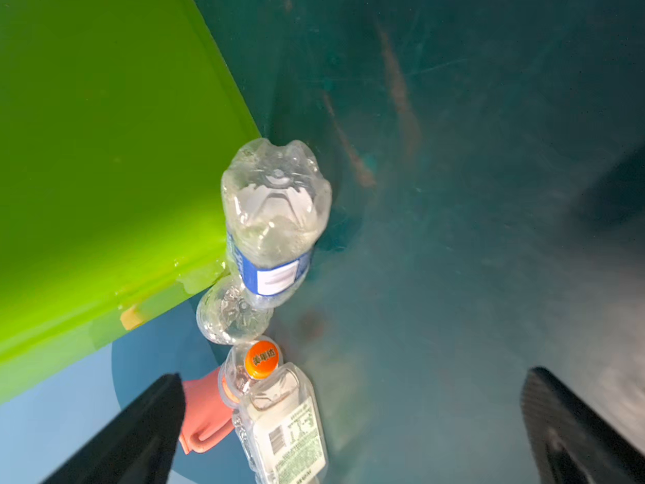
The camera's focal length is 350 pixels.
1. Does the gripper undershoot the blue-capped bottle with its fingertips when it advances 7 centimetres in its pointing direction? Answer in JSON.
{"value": true}
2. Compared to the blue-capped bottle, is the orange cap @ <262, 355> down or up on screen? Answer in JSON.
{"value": "down"}
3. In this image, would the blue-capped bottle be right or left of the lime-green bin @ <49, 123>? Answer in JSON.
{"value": "right"}
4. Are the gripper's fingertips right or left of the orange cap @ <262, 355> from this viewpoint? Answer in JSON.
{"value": "right"}
